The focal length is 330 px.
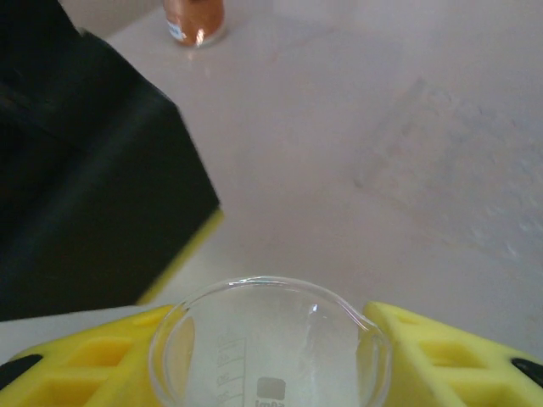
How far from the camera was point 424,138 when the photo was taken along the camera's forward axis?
0.235 meters

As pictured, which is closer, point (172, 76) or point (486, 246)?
point (486, 246)

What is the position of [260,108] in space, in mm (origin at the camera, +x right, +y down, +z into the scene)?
(-7, -77, 268)

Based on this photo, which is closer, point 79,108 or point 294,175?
point 79,108

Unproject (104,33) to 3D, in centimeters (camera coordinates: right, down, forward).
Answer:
(-18.3, -18.8, 36.5)

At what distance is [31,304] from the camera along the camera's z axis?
67 mm

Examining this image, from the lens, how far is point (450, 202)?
0.665 feet

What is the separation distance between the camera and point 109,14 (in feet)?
1.295

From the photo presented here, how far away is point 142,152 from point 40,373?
44 mm

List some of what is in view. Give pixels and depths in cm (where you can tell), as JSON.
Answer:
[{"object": "small brown bottle", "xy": [195, 19], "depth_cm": 31.4}, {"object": "small clear glass flask", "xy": [271, 356]}]

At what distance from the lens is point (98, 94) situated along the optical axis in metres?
0.061

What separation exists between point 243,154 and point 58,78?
0.180 metres

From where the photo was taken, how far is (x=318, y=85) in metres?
0.280

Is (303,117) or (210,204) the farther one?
(303,117)

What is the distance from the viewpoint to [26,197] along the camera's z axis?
62 millimetres

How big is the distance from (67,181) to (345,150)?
196 mm

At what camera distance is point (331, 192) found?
0.214 meters

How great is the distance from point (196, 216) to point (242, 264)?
0.109 m
